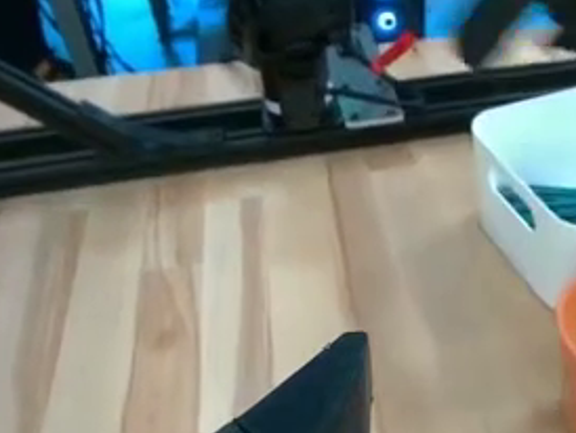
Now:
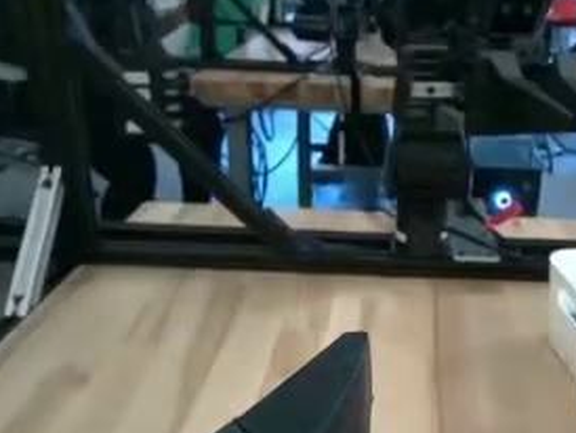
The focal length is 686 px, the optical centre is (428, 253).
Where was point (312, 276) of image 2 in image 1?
[170, 178]
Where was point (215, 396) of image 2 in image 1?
[68, 406]
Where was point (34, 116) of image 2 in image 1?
out of view
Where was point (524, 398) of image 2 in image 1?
[465, 318]
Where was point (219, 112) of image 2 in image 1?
out of view
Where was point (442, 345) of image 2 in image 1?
[352, 256]
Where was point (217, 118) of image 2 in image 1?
out of view
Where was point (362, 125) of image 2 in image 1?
out of view
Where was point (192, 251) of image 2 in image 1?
out of view
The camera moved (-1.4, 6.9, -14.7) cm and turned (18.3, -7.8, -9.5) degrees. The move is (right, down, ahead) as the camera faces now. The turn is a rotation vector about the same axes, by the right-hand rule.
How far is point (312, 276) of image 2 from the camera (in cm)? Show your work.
In image 1: (170, 178)
Lens distortion: small
With the camera's turn undone = (170, 178) rotated by (-18.3, 7.8, 9.5) degrees = (268, 364)
Parallax in y = 364 − 276 = 88 px
Pixels from centre = 364 − 253 = 111 px
Depth = (focal length × move down − pixels from centre × move ahead) ÷ parallax = (686 × 6.9 − 111 × (-14.7)) ÷ 88 = (4733.4 − (-1631.7)) ÷ 88 = 6365.1 ÷ 88 = 72.3 cm
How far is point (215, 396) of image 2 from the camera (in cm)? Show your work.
In image 1: (68, 406)
Lens distortion: small
With the camera's turn undone = (68, 406) rotated by (-18.3, 7.8, 9.5) degrees = (107, 581)
Parallax in y = 581 − 396 = 185 px
Pixels from centre = 581 − 253 = 328 px
Depth = (focal length × move down − pixels from centre × move ahead) ÷ parallax = (686 × 6.9 − 328 × (-14.7)) ÷ 185 = (4733.4 − (-4821.6)) ÷ 185 = 9555 ÷ 185 = 51.6 cm
